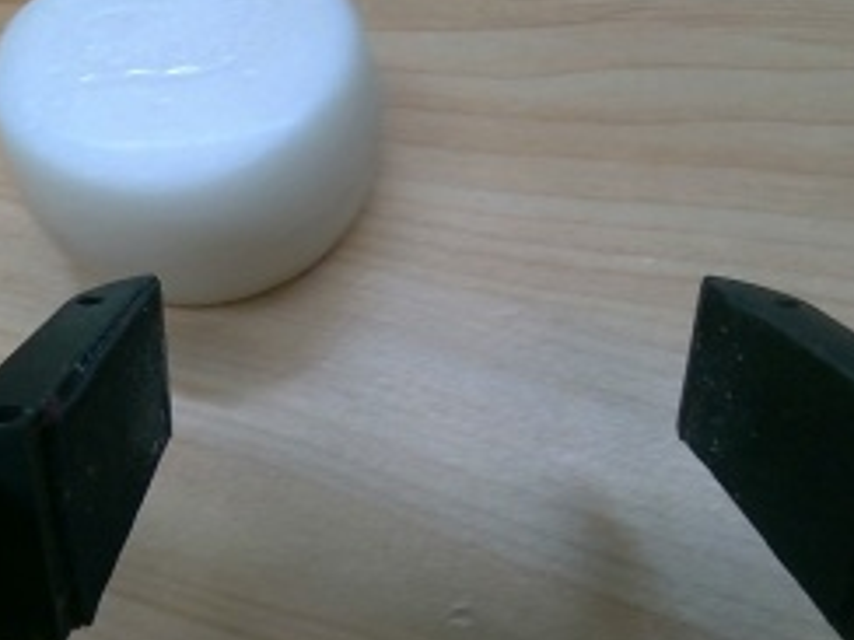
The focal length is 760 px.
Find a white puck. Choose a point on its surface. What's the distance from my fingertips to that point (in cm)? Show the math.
Where the fingertips would meet: pixel (422, 341), depth ≈ 11.2 cm
White puck: pixel (194, 117), depth ≈ 11.6 cm
Ahead = object depth - fingertip depth = 11.6 - 11.2 = 0.4 cm
Right of the fingertips ≈ -3.4 cm
Down from the fingertips ≈ -3.4 cm
Straight-line distance = √(ahead² + right² + down²) = √(0.4² + (-3.4)² + (-3.4)²) = 4.8 cm
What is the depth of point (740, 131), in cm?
15.7
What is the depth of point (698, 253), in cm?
14.2
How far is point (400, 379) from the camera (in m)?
0.131
